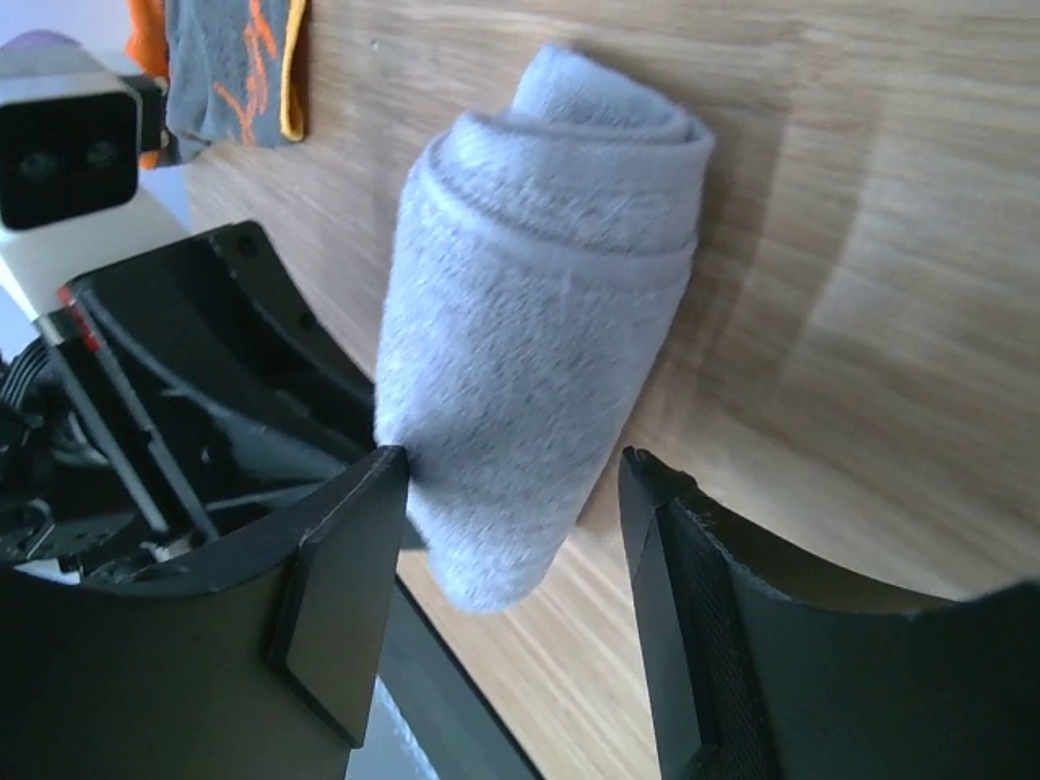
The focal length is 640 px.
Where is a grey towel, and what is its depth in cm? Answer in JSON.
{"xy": [546, 220], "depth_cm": 11.6}
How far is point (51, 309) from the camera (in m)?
0.185
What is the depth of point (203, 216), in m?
0.540
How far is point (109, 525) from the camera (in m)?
0.230
